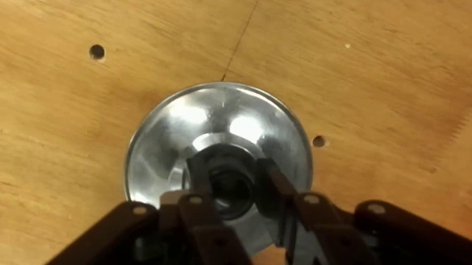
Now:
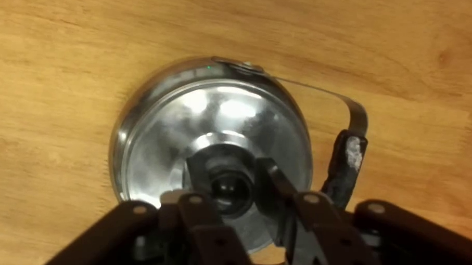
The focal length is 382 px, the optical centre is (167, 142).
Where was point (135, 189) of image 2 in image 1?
moved
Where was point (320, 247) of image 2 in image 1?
on the gripper
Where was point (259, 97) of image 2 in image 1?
moved
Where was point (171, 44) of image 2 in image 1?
out of view
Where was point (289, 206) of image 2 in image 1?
on the gripper
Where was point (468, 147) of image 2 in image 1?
out of view
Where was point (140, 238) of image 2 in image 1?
on the gripper
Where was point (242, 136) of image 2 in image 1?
moved
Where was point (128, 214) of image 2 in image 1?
on the gripper
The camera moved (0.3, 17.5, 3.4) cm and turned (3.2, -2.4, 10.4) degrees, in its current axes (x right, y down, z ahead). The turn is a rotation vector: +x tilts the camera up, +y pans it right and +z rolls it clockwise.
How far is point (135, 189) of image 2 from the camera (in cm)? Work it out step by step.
In image 1: it moved, so can't triangulate
Depth ≈ 18.8 cm
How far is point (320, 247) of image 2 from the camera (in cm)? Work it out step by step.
In image 1: it moves with the camera, so can't triangulate
Depth ≈ 9.7 cm
